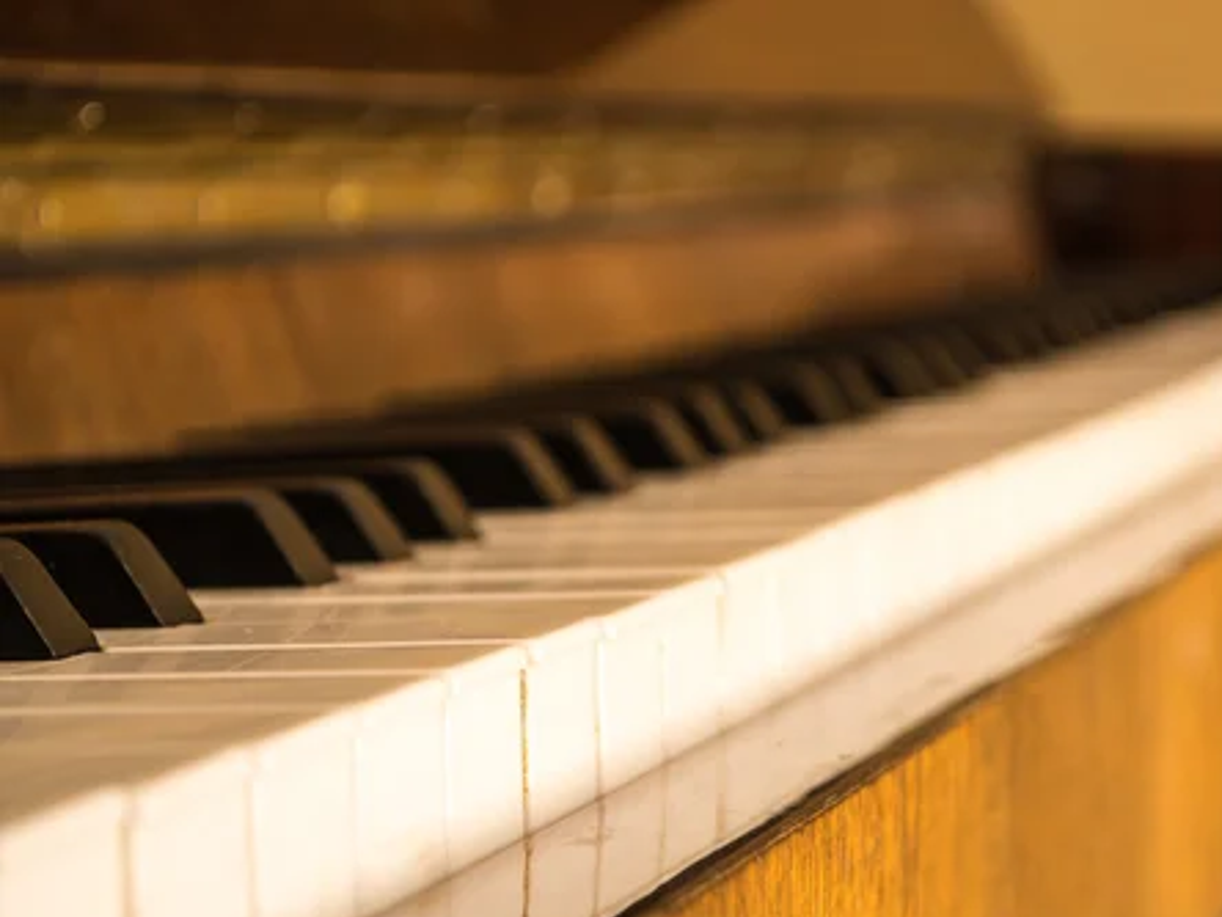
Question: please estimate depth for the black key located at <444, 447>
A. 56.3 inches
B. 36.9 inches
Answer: B.

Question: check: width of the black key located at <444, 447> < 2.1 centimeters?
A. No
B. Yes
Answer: B.

